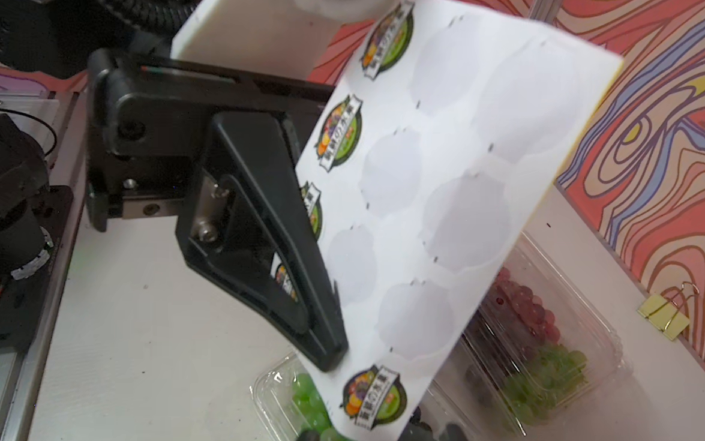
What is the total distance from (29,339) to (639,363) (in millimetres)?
650

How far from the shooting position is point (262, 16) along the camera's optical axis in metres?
0.137

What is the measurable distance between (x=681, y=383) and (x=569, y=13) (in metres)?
0.579

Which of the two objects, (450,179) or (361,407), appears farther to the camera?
(361,407)

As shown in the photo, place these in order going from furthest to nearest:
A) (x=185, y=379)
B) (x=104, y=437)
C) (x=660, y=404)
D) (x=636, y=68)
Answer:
(x=636, y=68) → (x=660, y=404) → (x=185, y=379) → (x=104, y=437)

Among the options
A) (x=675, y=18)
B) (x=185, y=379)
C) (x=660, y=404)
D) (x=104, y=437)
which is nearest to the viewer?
(x=104, y=437)

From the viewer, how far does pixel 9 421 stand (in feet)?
1.131

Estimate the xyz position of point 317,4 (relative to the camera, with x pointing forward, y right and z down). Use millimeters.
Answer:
(117, -10, -58)

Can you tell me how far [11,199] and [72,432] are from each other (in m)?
0.190

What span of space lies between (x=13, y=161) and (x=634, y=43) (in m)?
0.775

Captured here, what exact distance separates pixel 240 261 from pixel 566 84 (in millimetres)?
125

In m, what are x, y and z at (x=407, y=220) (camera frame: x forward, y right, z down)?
(0.108, 0.015, 0.000)

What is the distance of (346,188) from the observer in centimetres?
12.4

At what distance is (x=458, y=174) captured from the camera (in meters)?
0.097

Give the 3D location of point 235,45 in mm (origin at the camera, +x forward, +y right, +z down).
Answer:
(146, -41, -58)

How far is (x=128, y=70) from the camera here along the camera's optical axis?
13.1 cm

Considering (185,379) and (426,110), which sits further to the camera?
(185,379)

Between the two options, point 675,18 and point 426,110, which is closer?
point 426,110

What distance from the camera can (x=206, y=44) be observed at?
0.467 feet

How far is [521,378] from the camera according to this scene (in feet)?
1.225

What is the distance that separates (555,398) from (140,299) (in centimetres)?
42.1

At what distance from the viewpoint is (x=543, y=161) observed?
0.295 feet

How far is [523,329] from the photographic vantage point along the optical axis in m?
0.411
